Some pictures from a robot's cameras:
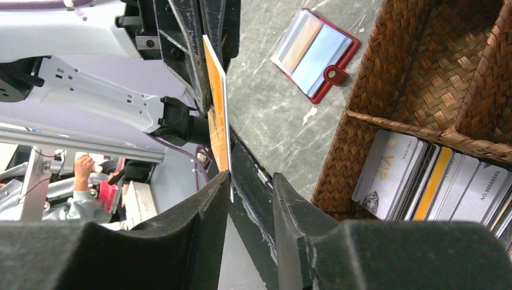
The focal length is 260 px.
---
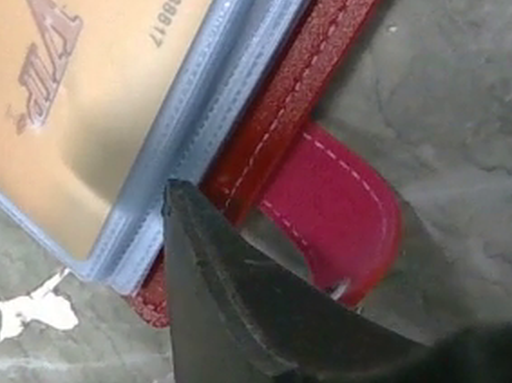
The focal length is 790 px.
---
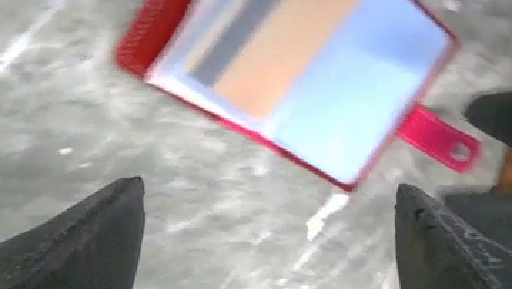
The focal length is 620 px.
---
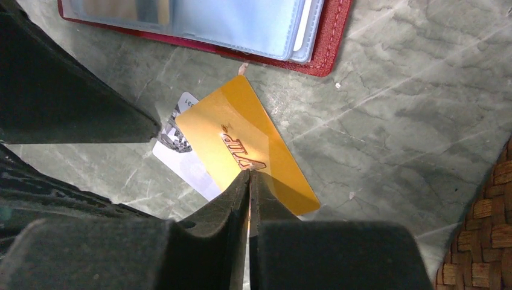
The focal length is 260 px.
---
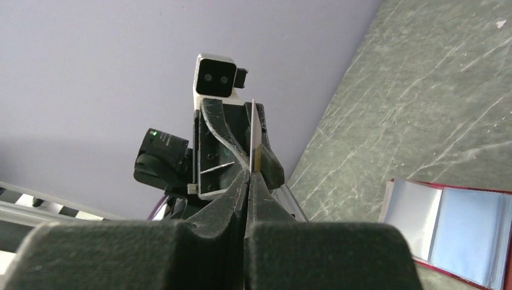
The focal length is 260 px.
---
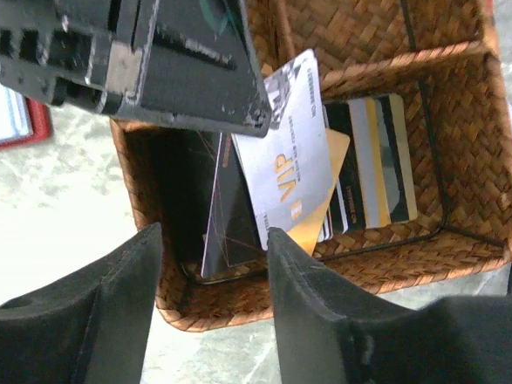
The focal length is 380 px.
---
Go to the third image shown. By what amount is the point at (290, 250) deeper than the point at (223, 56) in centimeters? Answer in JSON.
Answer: {"value_cm": 8.6}
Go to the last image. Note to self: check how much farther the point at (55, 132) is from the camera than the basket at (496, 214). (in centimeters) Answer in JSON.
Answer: {"value_cm": 4.5}
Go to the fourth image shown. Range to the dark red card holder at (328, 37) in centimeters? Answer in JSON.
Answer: {"value_cm": 11.0}
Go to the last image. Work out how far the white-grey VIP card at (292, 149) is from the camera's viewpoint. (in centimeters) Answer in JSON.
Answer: {"value_cm": 18.4}
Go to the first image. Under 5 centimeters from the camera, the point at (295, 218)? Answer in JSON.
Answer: {"value": false}
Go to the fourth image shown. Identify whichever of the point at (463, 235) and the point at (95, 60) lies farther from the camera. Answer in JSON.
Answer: {"value": "point at (95, 60)"}
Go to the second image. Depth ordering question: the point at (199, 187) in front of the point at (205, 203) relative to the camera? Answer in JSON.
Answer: {"value": false}
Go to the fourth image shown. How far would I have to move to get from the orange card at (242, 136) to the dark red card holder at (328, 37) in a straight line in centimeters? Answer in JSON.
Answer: {"value_cm": 6.8}
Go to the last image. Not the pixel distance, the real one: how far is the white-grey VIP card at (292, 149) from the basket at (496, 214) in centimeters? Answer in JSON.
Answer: {"value_cm": 12.2}
